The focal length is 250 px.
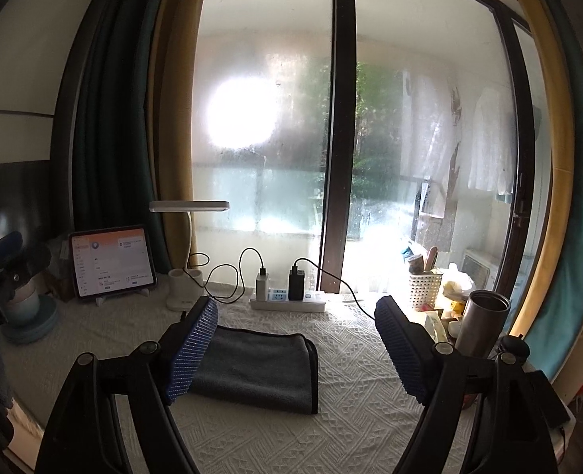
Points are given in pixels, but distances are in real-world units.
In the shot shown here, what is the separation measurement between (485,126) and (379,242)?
2.103 feet

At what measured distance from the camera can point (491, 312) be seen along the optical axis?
0.917 ft

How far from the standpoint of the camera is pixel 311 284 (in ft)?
2.691

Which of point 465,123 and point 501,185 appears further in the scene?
point 501,185

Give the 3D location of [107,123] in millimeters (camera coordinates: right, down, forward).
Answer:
(-548, -330, 516)

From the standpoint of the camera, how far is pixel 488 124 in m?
0.638

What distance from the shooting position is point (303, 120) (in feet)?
2.271

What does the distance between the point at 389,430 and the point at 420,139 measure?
2.552 ft

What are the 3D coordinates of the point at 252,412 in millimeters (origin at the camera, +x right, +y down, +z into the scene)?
(-59, 256, 288)

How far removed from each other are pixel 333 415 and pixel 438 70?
1.008 m

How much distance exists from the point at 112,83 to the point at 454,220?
4.018 ft

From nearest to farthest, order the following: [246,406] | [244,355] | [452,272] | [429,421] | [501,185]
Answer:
[429,421] → [246,406] → [244,355] → [452,272] → [501,185]

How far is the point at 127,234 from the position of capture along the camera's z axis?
57.0 centimetres

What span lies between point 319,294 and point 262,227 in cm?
29.1

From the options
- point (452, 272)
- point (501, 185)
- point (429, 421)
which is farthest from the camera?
point (501, 185)

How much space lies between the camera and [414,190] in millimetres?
714

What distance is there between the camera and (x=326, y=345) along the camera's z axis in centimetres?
46.1

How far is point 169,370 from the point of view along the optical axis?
67 millimetres

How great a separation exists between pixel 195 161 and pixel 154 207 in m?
0.402

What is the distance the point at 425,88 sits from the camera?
0.618 meters

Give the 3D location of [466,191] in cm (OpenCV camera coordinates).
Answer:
(63.5, -16.1, 71.3)

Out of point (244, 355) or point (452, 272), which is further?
point (452, 272)

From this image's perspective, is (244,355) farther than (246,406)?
Yes
